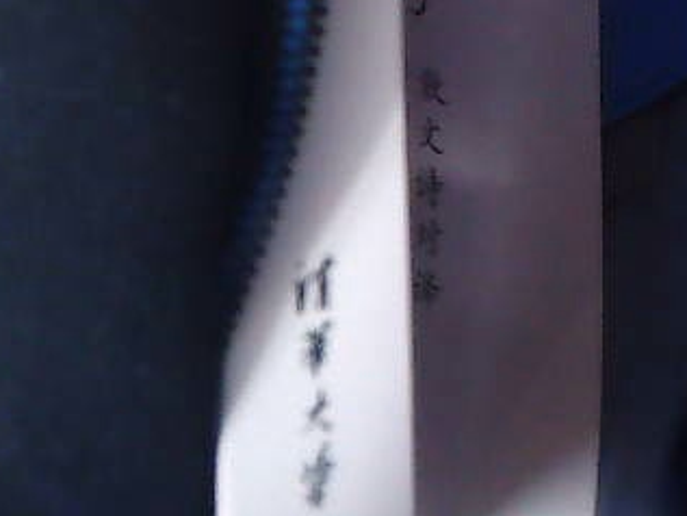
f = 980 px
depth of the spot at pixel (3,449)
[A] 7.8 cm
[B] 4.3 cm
[A]
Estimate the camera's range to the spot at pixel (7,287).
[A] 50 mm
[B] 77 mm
[B]
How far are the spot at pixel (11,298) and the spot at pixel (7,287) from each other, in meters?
0.001 m.
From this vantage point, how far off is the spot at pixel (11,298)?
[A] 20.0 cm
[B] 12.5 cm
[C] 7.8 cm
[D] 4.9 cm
[C]
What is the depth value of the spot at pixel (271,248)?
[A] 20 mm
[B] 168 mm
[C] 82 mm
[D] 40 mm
[C]
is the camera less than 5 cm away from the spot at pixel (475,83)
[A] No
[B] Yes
[A]
